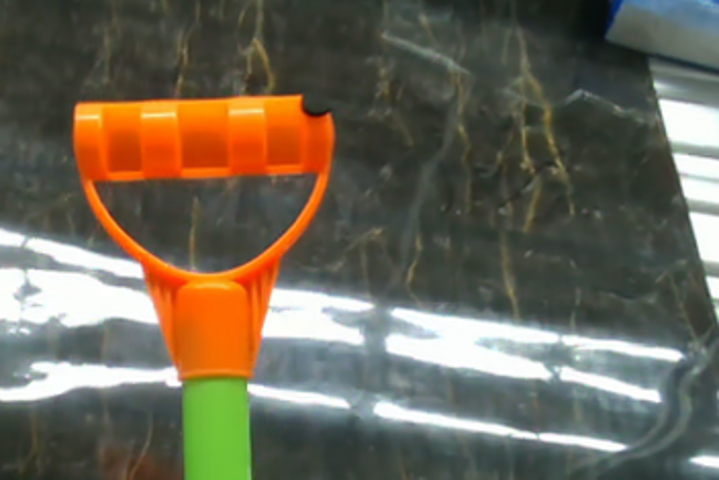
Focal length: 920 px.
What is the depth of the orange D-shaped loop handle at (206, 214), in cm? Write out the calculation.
Real span ≈ 5.6 cm
Endpoints: (202, 101), (212, 376)
Span in the image = √((212 − 202)² + (376 − 101)²) = 275 px
Depth = focal length × real span / span in the image = 920 × 5.6 / 275 = 18.7 cm
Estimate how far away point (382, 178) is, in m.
0.455
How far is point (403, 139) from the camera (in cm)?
47.1
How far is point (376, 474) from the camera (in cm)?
36.8
